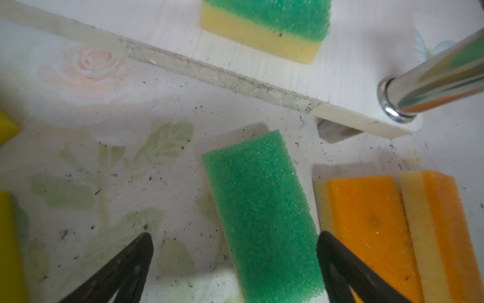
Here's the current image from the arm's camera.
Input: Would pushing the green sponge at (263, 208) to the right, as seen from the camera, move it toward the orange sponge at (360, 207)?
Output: Yes
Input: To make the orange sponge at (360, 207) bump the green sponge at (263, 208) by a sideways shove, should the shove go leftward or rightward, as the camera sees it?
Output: Leftward
